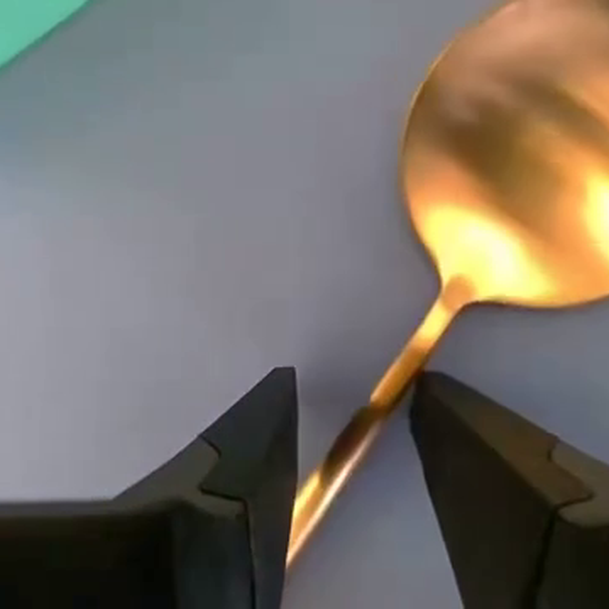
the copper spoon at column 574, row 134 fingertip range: 6.1 centimetres
